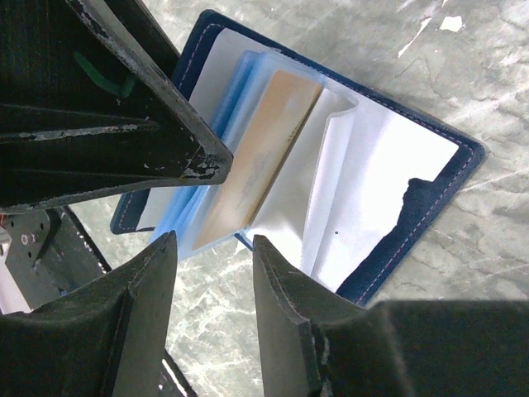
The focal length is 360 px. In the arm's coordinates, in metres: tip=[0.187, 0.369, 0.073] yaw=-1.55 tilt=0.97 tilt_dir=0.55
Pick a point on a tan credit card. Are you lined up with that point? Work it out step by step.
Tan credit card: at (292, 93)
Going straight down, the gripper lands at: (281, 224)
Gap right in the picture ≈ 0.024 m
Gap up in the picture ≈ 0.062 m
Picture right, in the arm's axes = (cos(yaw), sin(yaw)) = (cos(-1.55), sin(-1.55)) = (0.021, -1.000)
Picture up, in the arm's axes = (-sin(yaw), cos(yaw)) = (1.000, 0.021)
Move = gap right · picture right + gap up · picture up = 0.024 · (0.021, -1.000) + 0.062 · (1.000, 0.021) = (0.063, -0.023) m
Goal = tip + move = (0.187, 0.369) + (0.063, -0.023) = (0.250, 0.346) m
Length of the move = √(0.063² + (-0.023)²) = 0.067 m
Lined up (within 0.02 m)? 0.067 ≥ 0.02, so no
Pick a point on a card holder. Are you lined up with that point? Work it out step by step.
Card holder: at (428, 189)
Going straight down, the gripper lands at: (281, 224)
Gap right in the picture ≈ 0.070 m
Gap up in the picture ≈ 0.021 m
Picture right, in the arm's axes = (cos(yaw), sin(yaw)) = (cos(-1.55), sin(-1.55)) = (0.021, -1.000)
Picture up, in the arm's axes = (-sin(yaw), cos(yaw)) = (1.000, 0.021)
Move = gap right · picture right + gap up · picture up = 0.070 · (0.021, -1.000) + 0.021 · (1.000, 0.021) = (0.022, -0.070) m
Goal = tip + move = (0.187, 0.369) + (0.022, -0.070) = (0.209, 0.299) m
Length of the move = √(0.022² + (-0.070)²) = 0.073 m
Lined up (within 0.02 m)? 0.073 ≥ 0.02, so no
